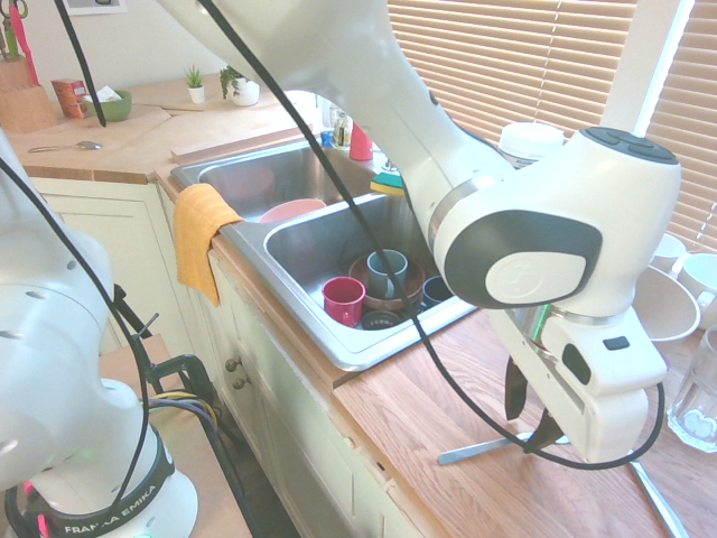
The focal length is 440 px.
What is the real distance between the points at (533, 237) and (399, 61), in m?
0.161
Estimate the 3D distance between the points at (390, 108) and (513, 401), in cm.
35.7
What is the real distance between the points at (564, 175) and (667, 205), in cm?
7.2
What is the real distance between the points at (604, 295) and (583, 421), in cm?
11.4
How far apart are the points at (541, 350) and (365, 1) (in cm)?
32.0
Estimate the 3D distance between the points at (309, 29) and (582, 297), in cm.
27.3
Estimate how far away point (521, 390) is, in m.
0.500
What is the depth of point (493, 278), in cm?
30.4
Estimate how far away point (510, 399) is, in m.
0.507
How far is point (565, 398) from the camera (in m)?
0.394
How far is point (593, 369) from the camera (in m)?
0.337
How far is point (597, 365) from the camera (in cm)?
33.7
